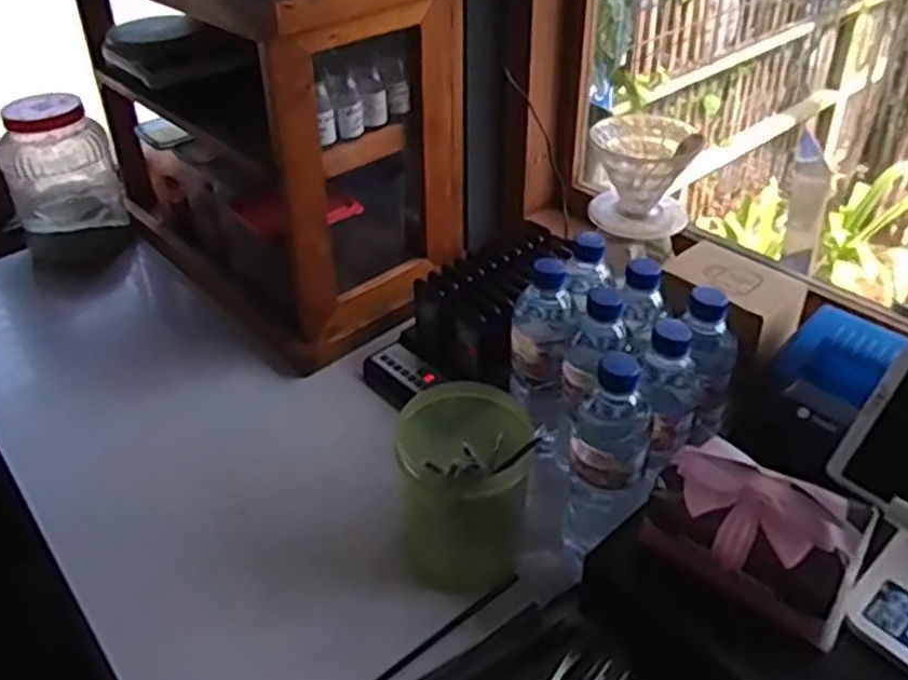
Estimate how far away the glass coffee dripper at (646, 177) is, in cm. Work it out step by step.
Opposite edges: (648, 113), (649, 243)
Real size ≈ 14.1 cm
Size in pixels = sqrt((649 - 648)^2 + (243 - 113)^2) = 130 px
Focal length ≈ 770 px
Depth = focal length * real size / size in pixels = 770 * 14.1 / 130 = 83.5 cm
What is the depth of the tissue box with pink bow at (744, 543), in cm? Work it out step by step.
Opposite edges: (653, 490), (854, 583)
Real size ≈ 16.3 cm
Size in pixels = sqrt((854 - 653)^2 + (583 - 490)^2) = 221 px
Depth = focal length * real size / size in pixels = 770 * 16.3 / 221 = 56.8 cm
